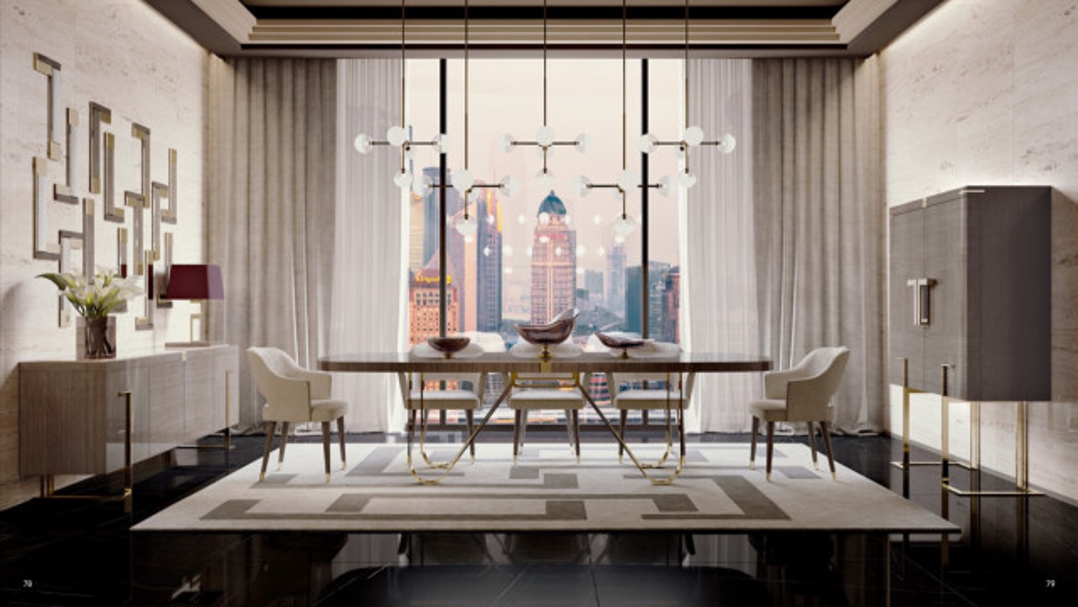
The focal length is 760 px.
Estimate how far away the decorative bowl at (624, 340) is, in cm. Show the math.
Endpoints: (598, 339), (646, 342)
Physical span ~ 25.7 cm
Apparent span = sqrt((646 - 598)**2 + (342 - 339)**2) = 48 px
Depth = focal length * physical span / apparent span = 760 * 25.7 / 48 = 406.9 cm
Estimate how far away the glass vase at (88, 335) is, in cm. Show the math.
Endpoints: (91, 318), (91, 359)
Physical span ~ 20.8 cm
Apparent span = 359 - 318 = 41 px
Depth = focal length * physical span / apparent span = 760 * 20.8 / 41 = 385.6 cm
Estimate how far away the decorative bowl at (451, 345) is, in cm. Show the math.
Endpoints: (427, 344), (470, 343)
Physical span ~ 22.5 cm
Apparent span = sqrt((470 - 427)**2 + (344 - 343)**2) = 43 px
Depth = focal length * physical span / apparent span = 760 * 22.5 / 43 = 397.7 cm
